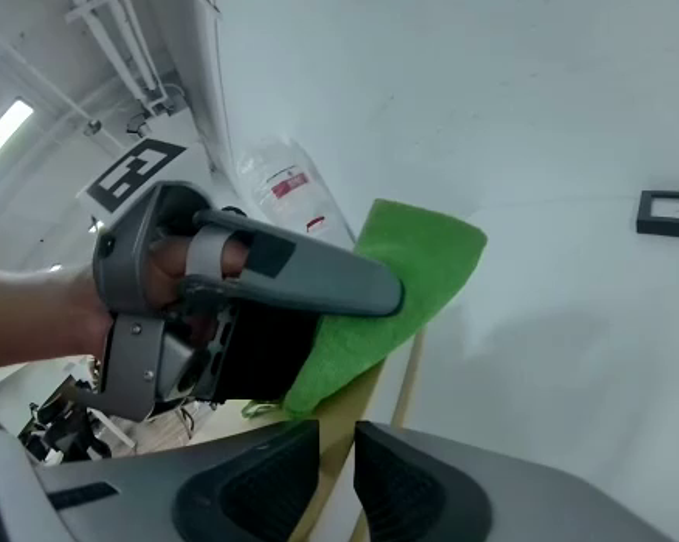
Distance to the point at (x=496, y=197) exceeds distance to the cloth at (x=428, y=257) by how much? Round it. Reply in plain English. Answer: 11 in.
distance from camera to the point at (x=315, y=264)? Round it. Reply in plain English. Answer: Maybe 4 in.
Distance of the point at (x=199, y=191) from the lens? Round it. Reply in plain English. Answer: I'd estimate 4 in.
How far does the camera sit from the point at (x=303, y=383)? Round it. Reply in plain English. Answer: 4 in from the camera.
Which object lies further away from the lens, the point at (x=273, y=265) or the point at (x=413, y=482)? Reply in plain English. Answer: The point at (x=273, y=265) sits farther back.
